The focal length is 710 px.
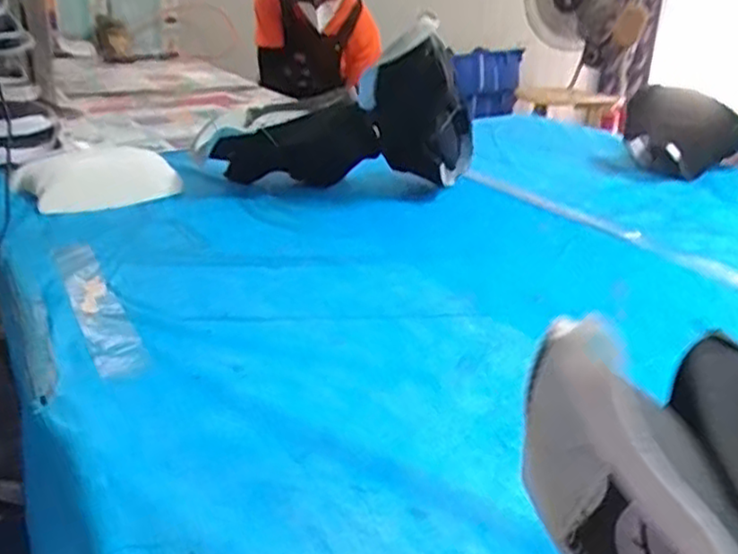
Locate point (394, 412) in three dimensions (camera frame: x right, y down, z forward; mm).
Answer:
(20, 105, 552)

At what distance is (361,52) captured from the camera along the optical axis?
80.66 inches

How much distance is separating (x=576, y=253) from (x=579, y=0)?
188.4cm

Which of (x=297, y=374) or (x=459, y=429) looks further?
(x=297, y=374)

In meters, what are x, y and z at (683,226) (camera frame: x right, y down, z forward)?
(0.421, -0.068, 0.959)

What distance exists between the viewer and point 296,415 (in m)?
0.55

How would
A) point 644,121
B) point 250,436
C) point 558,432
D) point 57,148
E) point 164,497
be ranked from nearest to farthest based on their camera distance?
point 558,432
point 164,497
point 250,436
point 644,121
point 57,148

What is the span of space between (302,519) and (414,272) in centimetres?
40.3

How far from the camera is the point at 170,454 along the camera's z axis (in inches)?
19.86

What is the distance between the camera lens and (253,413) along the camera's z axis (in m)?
0.55

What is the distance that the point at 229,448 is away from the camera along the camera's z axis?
0.51m

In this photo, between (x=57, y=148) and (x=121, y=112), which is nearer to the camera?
(x=57, y=148)

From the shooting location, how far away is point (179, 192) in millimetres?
1128

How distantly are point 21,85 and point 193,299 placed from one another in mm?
745

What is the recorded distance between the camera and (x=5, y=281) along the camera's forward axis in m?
0.82

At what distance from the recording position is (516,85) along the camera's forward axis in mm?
2803

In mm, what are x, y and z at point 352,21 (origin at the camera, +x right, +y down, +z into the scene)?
(-48, -728, 2041)

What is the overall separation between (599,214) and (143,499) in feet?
2.49

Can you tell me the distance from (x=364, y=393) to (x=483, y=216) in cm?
47.9

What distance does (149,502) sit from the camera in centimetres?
45.8

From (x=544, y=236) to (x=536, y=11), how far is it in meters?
1.93

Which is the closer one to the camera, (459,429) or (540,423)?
(540,423)

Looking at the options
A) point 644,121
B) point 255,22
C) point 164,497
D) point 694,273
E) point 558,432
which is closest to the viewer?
point 558,432
